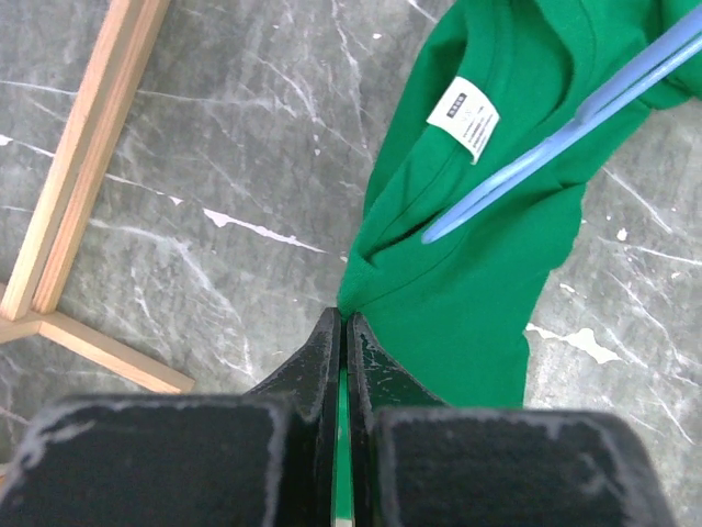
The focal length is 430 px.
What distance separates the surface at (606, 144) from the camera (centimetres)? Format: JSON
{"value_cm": 28}
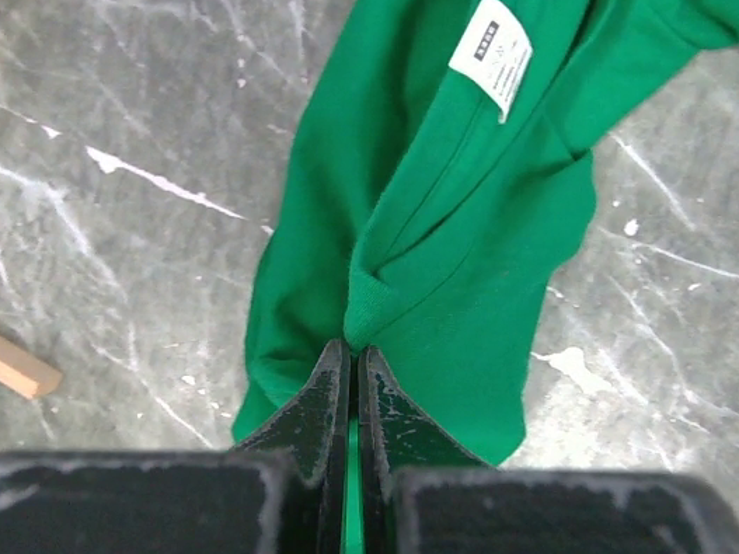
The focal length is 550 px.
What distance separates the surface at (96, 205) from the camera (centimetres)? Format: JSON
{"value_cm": 32}
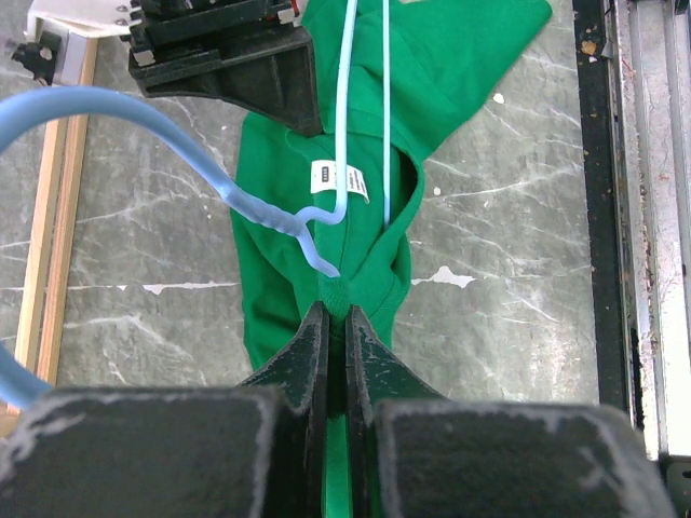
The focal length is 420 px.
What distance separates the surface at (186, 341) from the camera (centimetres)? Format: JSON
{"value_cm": 42}
